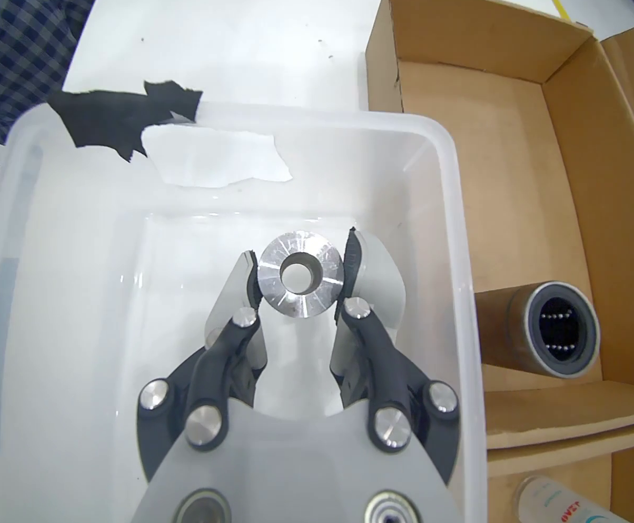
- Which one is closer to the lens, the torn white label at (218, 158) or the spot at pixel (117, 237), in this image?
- The torn white label at (218, 158)
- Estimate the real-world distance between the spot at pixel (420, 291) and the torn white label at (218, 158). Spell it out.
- Five inches
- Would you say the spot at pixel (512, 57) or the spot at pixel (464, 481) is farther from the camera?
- The spot at pixel (512, 57)
